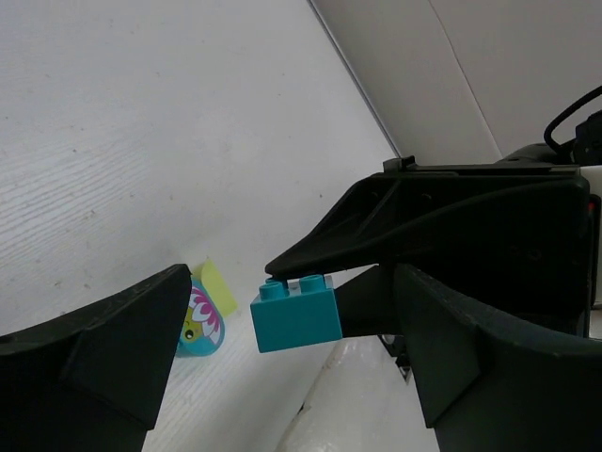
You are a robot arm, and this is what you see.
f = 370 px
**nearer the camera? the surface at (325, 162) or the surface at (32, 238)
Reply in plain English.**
The closer one is the surface at (32, 238).

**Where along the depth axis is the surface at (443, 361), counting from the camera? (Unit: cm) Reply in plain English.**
The surface at (443, 361) sits about 9.5 cm away.

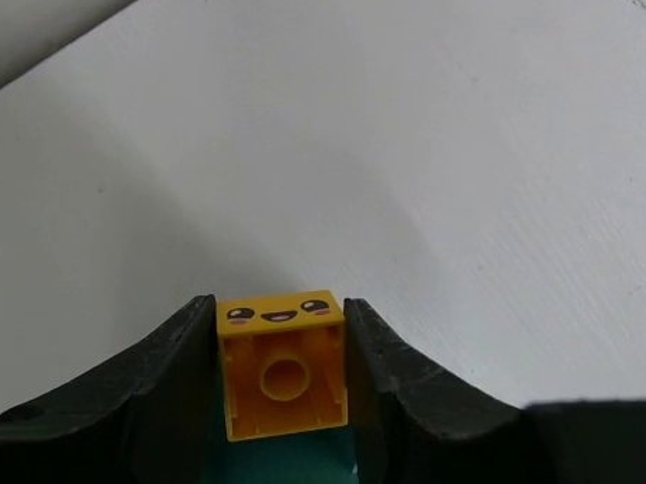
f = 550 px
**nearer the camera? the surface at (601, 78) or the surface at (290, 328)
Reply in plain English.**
The closer one is the surface at (290, 328).

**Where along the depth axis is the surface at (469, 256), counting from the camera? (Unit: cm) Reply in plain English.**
The surface at (469, 256) sits about 28.4 cm away.

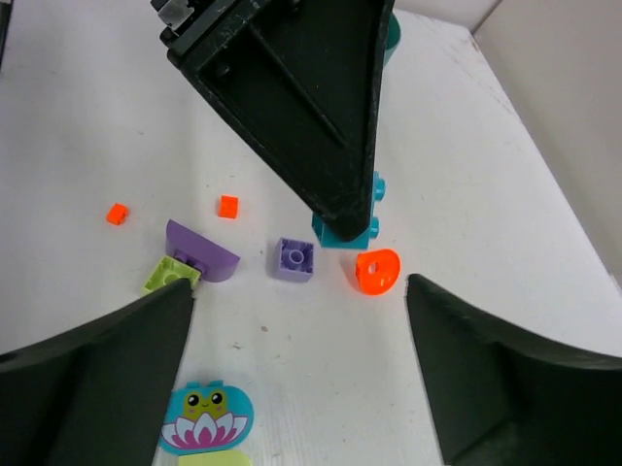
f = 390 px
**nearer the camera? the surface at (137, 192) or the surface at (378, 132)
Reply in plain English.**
The closer one is the surface at (137, 192).

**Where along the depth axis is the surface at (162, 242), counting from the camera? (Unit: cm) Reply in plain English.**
The surface at (162, 242) sits about 32.2 cm away.

